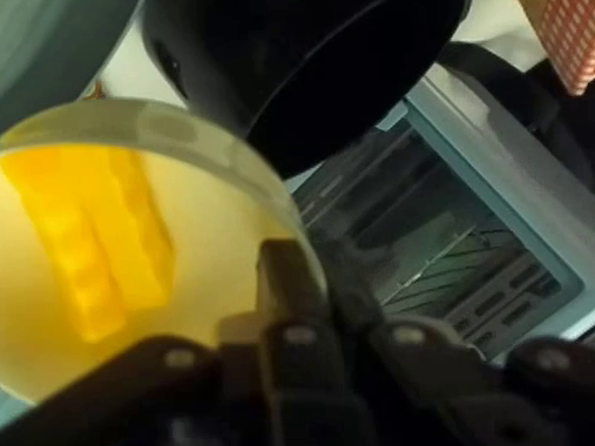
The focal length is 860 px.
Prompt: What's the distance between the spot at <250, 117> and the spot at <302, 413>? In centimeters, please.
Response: Roughly 21.2 cm in a straight line.

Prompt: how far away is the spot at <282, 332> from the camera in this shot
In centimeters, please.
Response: Around 13.0 cm.

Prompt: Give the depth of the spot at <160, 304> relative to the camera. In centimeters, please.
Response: Around 19.0 cm.

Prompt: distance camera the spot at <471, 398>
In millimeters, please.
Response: Estimated at 111 mm.

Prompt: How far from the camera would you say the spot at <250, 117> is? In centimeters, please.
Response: Close to 30.6 cm.

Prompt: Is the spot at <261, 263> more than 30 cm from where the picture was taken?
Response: No

